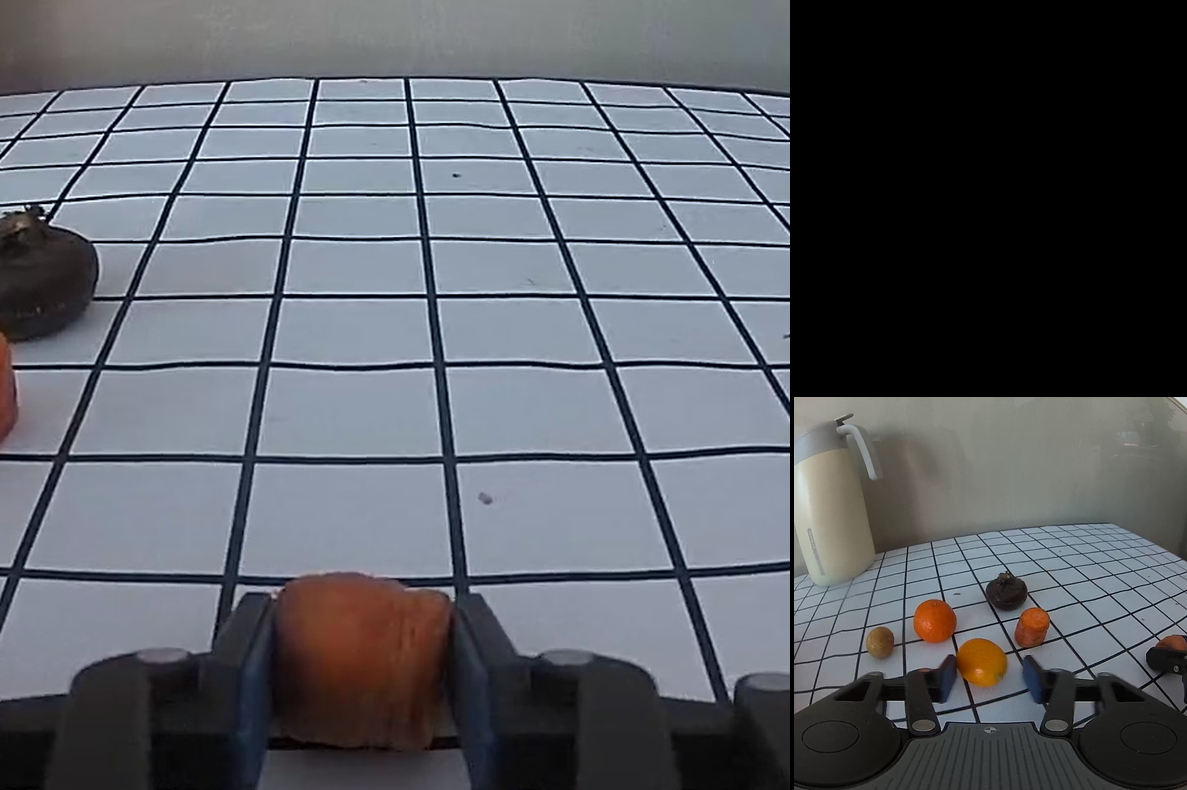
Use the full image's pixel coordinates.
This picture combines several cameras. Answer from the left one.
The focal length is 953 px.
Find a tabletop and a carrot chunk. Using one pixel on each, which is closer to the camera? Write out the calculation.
Tabletop: pixel (641, 319), depth ≈ 28.4 cm
Carrot chunk: pixel (363, 655), depth ≈ 12.7 cm
Compare the depths: 12.7 < 28.4
Closer to the camera: carrot chunk
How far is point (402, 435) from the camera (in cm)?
23.8
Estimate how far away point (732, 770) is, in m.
0.08
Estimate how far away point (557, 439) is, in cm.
23.6
